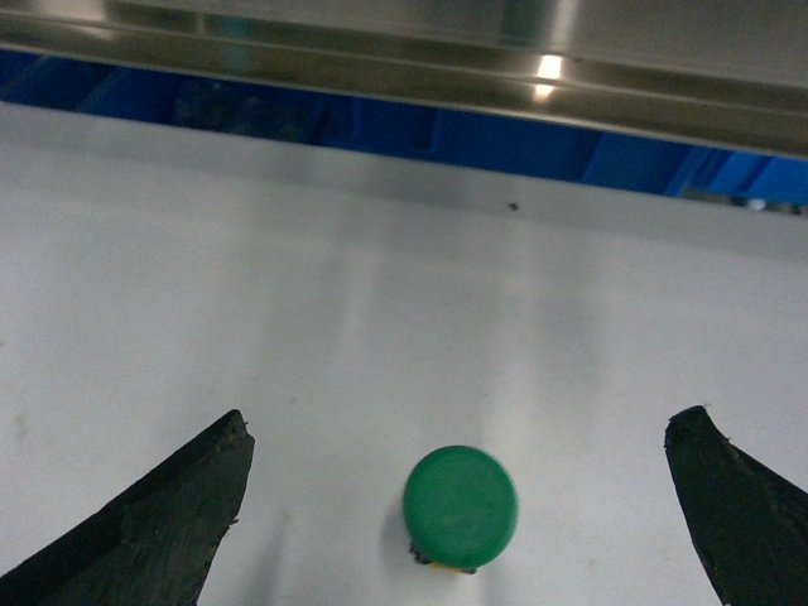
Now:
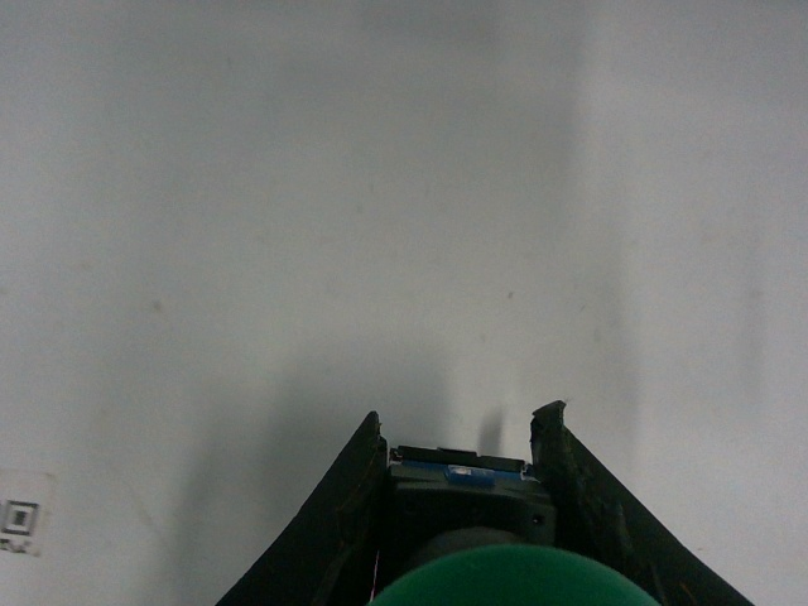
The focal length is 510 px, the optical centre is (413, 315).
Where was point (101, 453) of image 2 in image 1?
[276, 482]
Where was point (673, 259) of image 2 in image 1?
[581, 379]
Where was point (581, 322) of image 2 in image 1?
[532, 413]
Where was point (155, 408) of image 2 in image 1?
[305, 458]
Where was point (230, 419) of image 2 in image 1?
[345, 464]
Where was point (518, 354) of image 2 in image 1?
[498, 430]
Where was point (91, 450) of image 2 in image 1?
[271, 480]
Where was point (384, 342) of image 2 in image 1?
[426, 423]
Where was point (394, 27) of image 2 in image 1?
[430, 259]
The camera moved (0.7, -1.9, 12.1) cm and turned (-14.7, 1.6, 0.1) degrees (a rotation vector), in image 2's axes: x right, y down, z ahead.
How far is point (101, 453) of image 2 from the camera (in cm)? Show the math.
In image 1: (276, 482)
Lens distortion: small
With the camera's turn undone = (276, 482) rotated by (14.7, -1.6, -0.1) degrees = (268, 347)
Parallax in x = 268 - 101 = 167 px
Pixels from centre = 268 - 413 = -145 px
Depth = (focal length * move right - pixels from centre * move ahead) / parallax = (510 * 0.7 - (-145) * 12.1) / 167 = (357 - (-1754.5)) / 167 = 2111.5 / 167 = 12.6 cm
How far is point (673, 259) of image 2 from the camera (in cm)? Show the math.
In image 1: (581, 379)
Lens distortion: small
With the camera's turn undone = (581, 379) rotated by (14.7, -1.6, -0.1) degrees = (565, 247)
Parallax in x = 565 - 673 = -108 px
Pixels from centre = 565 - 413 = 152 px
Depth = (focal length * move right - pixels from centre * move ahead) / parallax = (510 * 0.7 - 152 * 12.1) / (-108) = (357 - 1839.2) / (-108) = -1482.2 / (-108) = 13.7 cm
